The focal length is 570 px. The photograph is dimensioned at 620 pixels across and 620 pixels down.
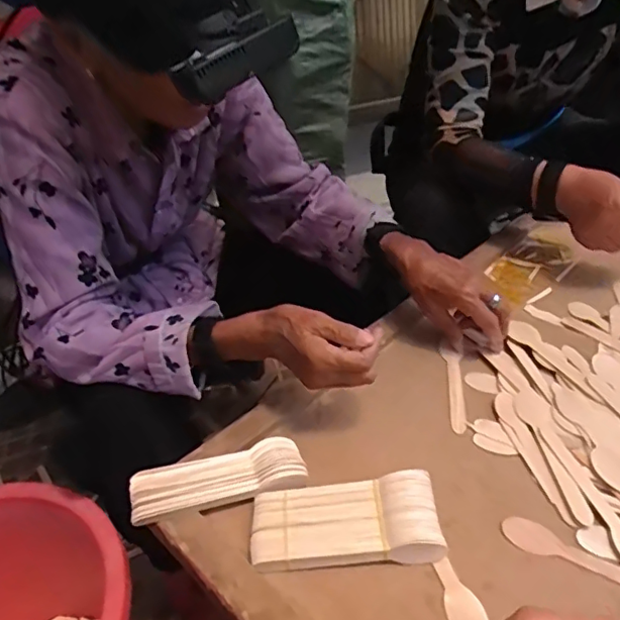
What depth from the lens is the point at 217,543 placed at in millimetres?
481

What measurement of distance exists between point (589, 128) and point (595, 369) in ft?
2.142

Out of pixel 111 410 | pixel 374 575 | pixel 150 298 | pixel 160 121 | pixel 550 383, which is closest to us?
pixel 374 575

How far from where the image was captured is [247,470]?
53.1cm

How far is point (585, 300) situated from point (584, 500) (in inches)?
12.67

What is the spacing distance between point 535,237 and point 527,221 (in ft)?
0.122

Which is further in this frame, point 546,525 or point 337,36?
point 337,36

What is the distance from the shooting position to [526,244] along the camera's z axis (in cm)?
85.7

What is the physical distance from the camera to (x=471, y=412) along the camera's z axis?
58.4 cm

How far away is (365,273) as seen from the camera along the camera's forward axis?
777 mm

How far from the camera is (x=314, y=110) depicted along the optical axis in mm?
1423

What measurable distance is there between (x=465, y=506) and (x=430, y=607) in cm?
9.9

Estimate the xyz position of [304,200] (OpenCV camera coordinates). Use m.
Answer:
(-0.008, -0.154, 0.801)

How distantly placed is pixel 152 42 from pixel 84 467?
54.2cm

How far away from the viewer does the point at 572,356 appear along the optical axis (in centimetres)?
62.2

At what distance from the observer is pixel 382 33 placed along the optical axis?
8.137ft

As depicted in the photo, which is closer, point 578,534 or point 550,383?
point 578,534

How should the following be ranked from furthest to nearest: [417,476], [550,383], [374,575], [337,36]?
1. [337,36]
2. [550,383]
3. [417,476]
4. [374,575]

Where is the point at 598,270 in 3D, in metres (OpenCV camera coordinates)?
(0.393, -0.054, 0.775)

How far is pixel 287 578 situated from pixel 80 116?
1.491 ft

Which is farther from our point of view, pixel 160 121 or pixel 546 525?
pixel 160 121

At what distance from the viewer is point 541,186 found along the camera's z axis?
0.799 m

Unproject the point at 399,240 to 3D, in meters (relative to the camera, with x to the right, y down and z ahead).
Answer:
(0.110, -0.085, 0.698)
